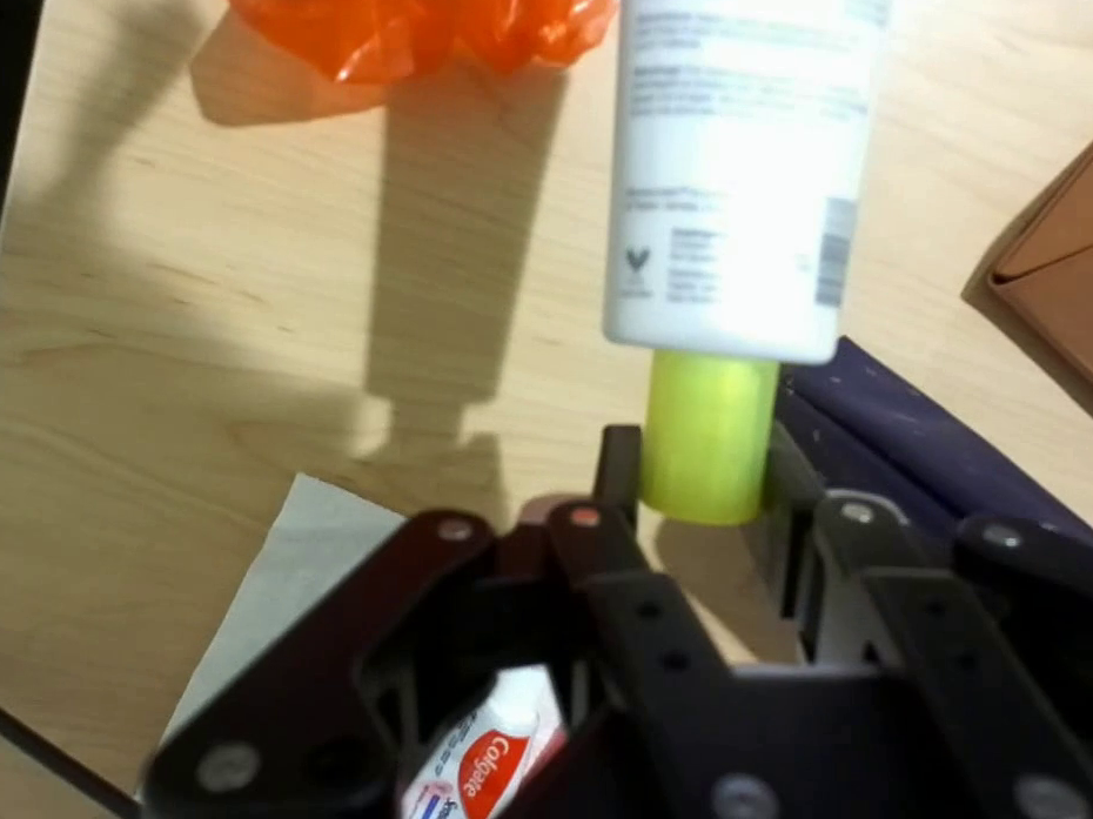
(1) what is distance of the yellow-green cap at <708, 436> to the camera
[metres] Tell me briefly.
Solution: In camera coordinates, the yellow-green cap at <708, 436> has a depth of 0.151 metres.
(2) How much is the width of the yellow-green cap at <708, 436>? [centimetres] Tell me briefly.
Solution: Edge to edge, the yellow-green cap at <708, 436> spans 2.2 centimetres.
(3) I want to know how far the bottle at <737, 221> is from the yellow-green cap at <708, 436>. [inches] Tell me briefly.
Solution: From the bottle at <737, 221> to the yellow-green cap at <708, 436> it is 1.5 inches.
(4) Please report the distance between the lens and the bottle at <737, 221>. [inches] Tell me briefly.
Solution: The range from the camera to the bottle at <737, 221> is 5.5 inches.
